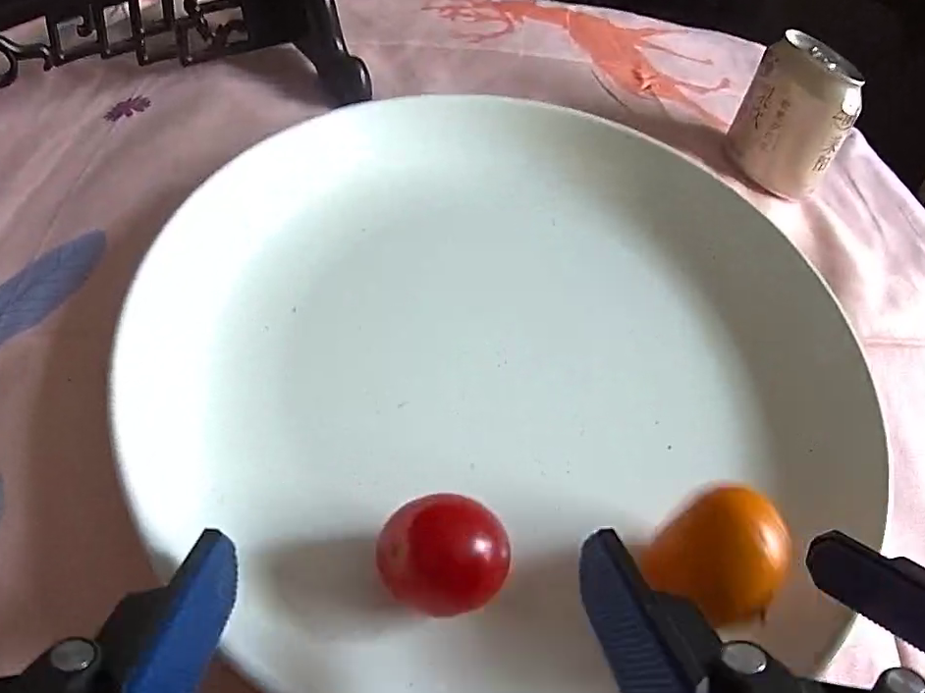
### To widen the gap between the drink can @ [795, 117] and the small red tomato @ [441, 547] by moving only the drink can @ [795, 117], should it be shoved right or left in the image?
Right.

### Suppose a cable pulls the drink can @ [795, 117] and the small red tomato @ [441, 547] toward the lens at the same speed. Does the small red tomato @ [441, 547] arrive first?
Yes.

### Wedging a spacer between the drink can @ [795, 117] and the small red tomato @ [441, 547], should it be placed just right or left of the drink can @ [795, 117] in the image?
Left.

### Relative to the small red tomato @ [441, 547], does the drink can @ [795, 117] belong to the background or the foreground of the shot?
The background.

